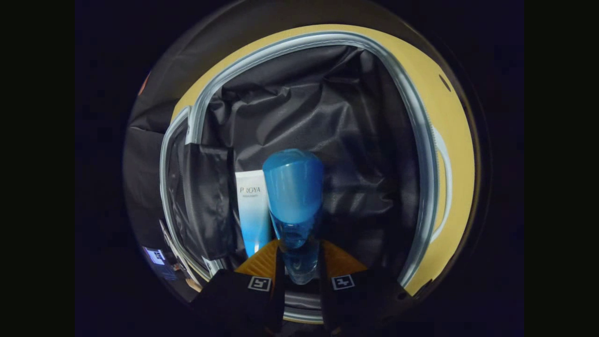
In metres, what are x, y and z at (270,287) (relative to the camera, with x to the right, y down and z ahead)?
(-0.016, 0.068, 0.068)

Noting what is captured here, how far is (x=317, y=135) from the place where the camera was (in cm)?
15.9

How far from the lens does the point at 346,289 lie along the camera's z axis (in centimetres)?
6.4

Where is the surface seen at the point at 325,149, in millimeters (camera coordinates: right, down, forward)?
(29, -40, 155)

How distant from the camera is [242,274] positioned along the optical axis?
7.7 cm

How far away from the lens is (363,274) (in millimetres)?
75

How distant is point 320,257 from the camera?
0.108m

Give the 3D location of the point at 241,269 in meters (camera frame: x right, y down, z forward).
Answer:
(-0.040, 0.071, 0.088)

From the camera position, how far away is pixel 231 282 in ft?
0.218

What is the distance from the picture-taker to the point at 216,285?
60 millimetres

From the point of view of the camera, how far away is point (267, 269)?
3.57 inches

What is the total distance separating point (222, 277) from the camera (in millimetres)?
70
